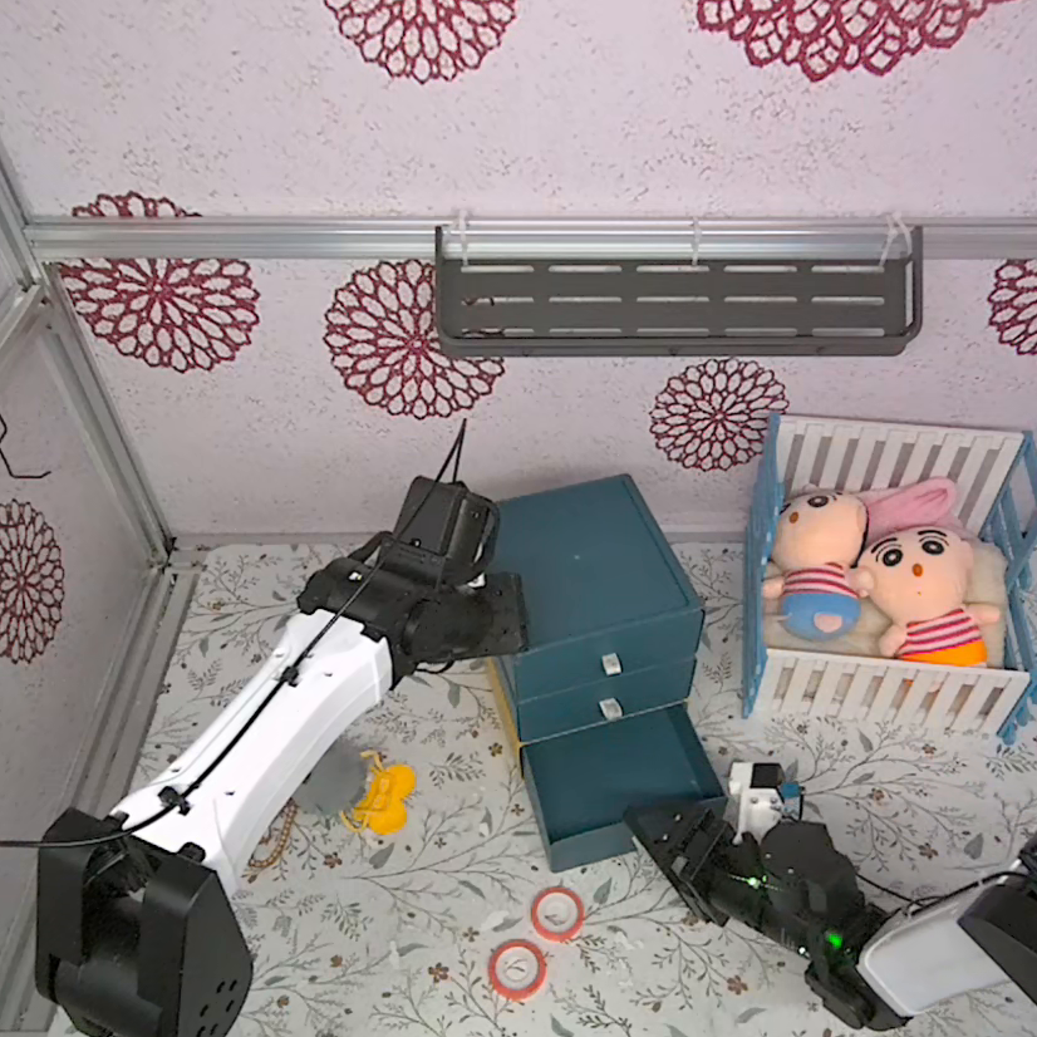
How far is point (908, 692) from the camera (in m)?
1.01
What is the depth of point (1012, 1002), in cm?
86.2
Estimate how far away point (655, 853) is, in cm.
81.1
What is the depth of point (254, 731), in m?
0.51
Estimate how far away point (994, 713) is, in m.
1.02
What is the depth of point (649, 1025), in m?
0.85
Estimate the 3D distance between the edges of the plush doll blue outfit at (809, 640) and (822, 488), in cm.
17.3
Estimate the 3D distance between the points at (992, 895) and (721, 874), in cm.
30.4
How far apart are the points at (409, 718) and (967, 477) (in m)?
0.71
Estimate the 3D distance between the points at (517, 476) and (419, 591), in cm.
63.2
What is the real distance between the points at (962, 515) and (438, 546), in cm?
76.7
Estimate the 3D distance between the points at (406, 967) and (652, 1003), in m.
0.23
